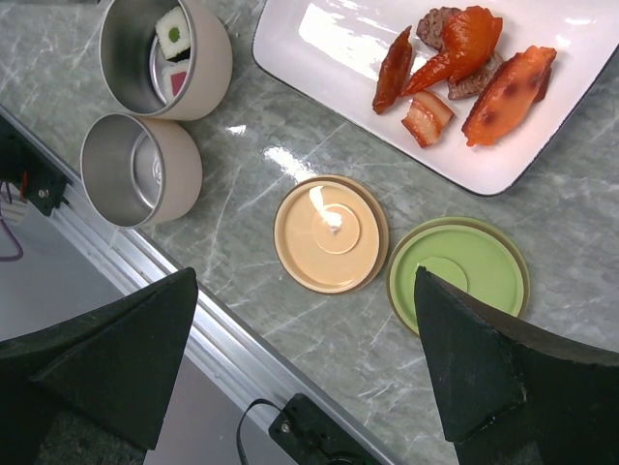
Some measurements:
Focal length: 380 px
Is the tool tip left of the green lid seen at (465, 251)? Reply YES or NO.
YES.
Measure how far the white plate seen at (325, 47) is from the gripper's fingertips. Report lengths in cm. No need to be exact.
Around 25 cm.
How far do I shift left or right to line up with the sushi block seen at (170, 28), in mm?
Left: 140 mm.
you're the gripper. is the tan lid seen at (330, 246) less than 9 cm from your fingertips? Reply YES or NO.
NO.
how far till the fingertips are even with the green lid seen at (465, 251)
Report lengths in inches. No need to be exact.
Around 4 in.
